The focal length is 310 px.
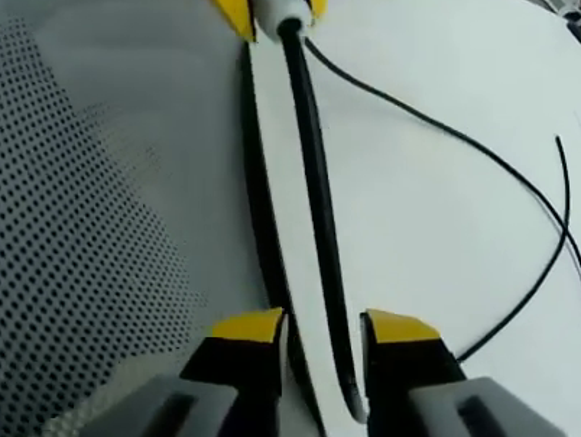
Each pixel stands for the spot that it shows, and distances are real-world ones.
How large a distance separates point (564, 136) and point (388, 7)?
35.9cm

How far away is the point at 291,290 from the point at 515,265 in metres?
0.229

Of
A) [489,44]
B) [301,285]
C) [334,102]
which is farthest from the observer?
[489,44]

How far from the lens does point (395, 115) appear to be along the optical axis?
296 millimetres

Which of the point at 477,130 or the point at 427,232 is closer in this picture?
the point at 427,232

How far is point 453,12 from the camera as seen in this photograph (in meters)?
0.397

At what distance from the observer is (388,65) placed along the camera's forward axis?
0.321m

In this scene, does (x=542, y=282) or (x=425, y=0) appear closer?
(x=542, y=282)

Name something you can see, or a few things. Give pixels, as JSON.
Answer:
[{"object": "cable gland", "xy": [282, 7]}]

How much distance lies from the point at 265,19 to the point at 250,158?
192 millimetres

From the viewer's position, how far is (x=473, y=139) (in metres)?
0.295

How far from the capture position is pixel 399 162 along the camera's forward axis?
10.90 inches

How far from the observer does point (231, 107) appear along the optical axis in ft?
0.920

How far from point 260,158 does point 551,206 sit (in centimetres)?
34.9

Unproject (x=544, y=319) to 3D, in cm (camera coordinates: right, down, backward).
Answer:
(26.5, 12.2, -23.2)

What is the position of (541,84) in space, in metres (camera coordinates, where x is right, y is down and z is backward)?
(0.442, -0.225, -0.365)

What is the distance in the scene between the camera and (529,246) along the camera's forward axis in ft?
0.851

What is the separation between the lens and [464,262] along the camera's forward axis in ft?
0.816
